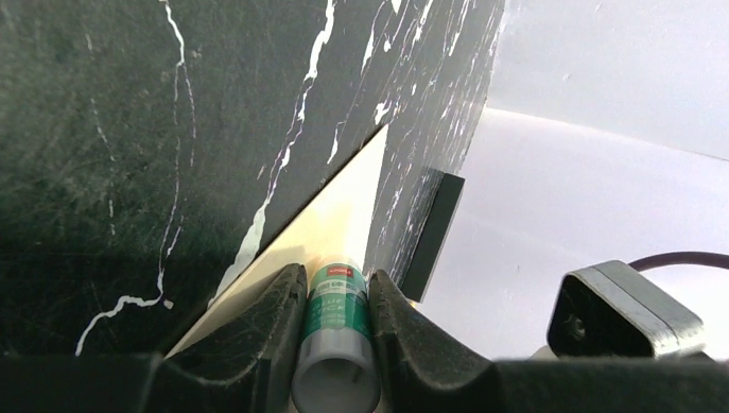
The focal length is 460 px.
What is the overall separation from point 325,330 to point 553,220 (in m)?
0.806

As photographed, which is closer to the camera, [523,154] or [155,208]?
[155,208]

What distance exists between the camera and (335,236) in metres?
0.184

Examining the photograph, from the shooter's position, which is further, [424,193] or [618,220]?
[618,220]

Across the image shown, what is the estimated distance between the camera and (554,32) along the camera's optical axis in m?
0.613

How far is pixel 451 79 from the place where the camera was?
35.0 centimetres

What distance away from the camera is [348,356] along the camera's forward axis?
10.0 cm

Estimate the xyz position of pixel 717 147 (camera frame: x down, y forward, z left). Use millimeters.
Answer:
(-97, 773, -578)

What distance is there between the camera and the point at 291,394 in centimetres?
10.4

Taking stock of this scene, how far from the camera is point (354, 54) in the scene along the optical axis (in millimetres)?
143

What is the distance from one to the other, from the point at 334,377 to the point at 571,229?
81.4 centimetres

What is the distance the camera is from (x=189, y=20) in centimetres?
7.1

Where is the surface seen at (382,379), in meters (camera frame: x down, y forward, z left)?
(0.038, 0.100, -0.004)

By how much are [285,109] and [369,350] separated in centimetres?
6.1

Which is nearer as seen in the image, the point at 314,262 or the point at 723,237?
the point at 314,262

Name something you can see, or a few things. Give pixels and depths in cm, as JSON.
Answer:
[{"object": "glue stick", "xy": [334, 330], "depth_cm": 10.9}]

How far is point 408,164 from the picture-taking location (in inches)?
11.73

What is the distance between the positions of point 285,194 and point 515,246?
0.772 m
